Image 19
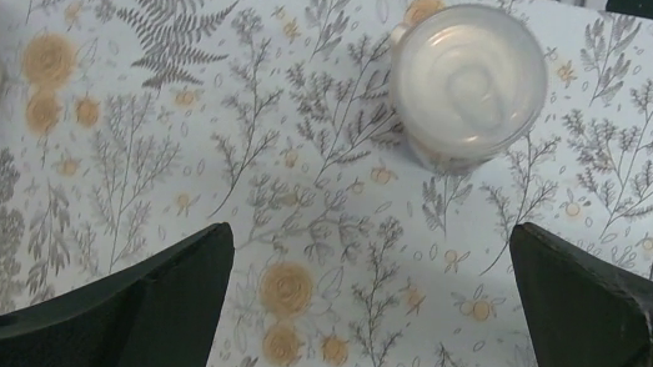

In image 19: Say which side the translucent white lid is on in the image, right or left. right
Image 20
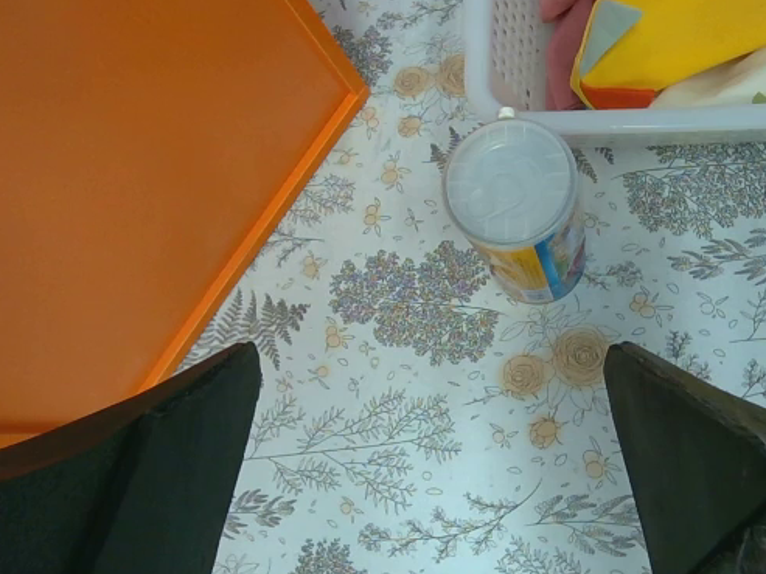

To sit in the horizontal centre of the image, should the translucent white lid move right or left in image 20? left
